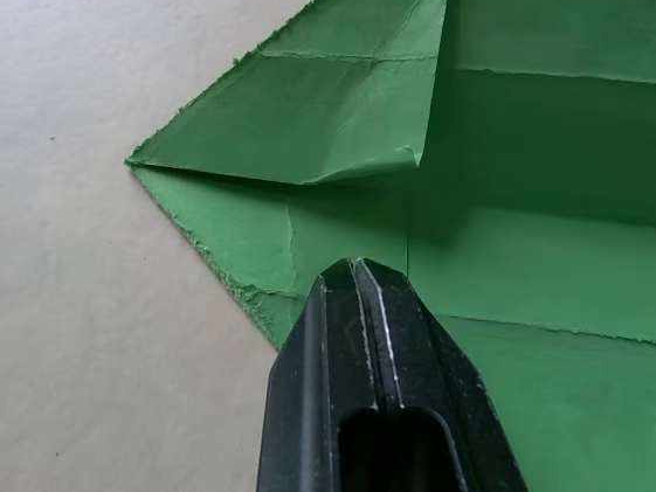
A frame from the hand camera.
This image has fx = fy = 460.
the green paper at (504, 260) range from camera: 0.11 metres
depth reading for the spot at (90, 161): 0.11 metres
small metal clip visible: NO
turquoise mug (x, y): Not found
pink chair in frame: NO
